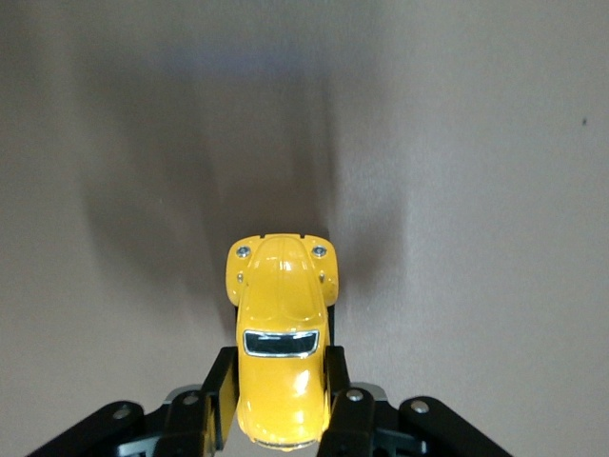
the yellow beetle car @ (x=279, y=333) z distance from camera:
5 inches
distance from the yellow beetle car @ (x=279, y=333) to point (x=565, y=149):
5 inches
camera depth of point (x=54, y=134):
6 inches
nearer of point (x=565, y=149) and point (x=459, y=347):
Point (x=565, y=149)
